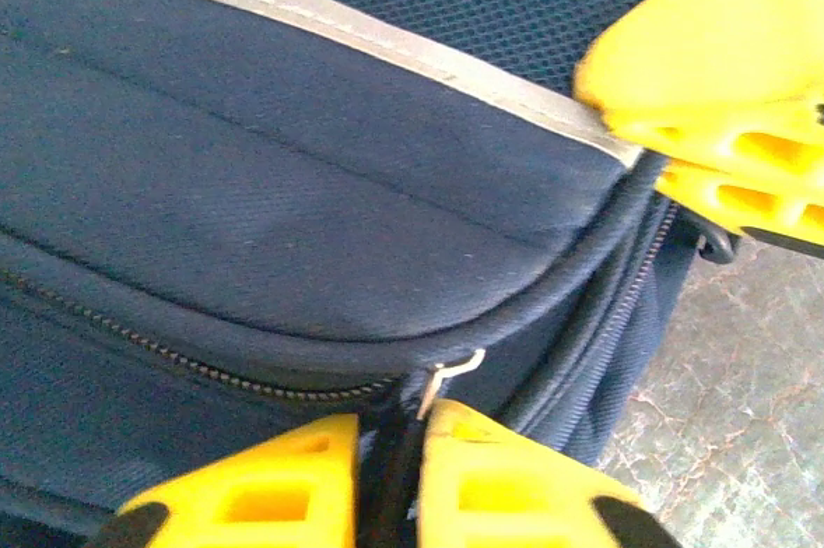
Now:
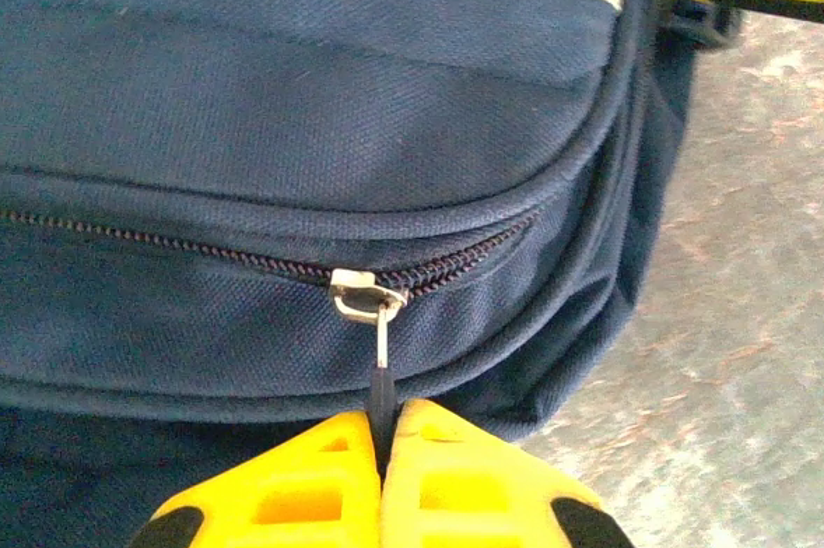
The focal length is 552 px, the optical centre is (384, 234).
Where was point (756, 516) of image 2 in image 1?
[818, 543]
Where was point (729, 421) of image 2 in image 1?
[784, 455]
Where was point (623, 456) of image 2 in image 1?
[696, 487]
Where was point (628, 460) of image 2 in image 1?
[701, 491]
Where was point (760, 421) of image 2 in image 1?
[811, 455]
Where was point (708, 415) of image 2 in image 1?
[766, 450]
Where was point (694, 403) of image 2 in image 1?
[752, 438]
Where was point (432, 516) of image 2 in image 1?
on the gripper
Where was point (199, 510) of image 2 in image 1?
on the gripper
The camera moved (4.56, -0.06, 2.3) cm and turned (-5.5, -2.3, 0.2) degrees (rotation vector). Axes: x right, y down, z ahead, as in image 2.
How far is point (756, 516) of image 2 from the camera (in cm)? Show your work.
Match in image 1: (818, 543)
Lens distortion: small
Without the rotation = (818, 543) rotated by (5.5, 2.3, -0.2) degrees = (834, 484)
Parallax in x = 834 − 756 = 78 px
Pixels from centre = 834 − 384 = 450 px
Depth = (focal length × move right − pixels from centre × move ahead) / parallax = (552 × 4.56 − 450 × 2.3) / 78 = (2517.12 − 1035) / 78 = 1482.12 / 78 = 19.0 cm
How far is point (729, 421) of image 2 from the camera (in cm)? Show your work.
Match in image 1: (784, 455)
Lens distortion: small
Without the rotation = (784, 455) rotated by (5.5, 2.3, -0.2) degrees = (805, 400)
Parallax in x = 805 − 729 = 76 px
Pixels from centre = 805 − 384 = 421 px
Depth = (focal length × move right − pixels from centre × move ahead) / parallax = (552 × 4.56 − 421 × 2.3) / 76 = (2517.12 − 968.3) / 76 = 1548.82 / 76 = 20.4 cm
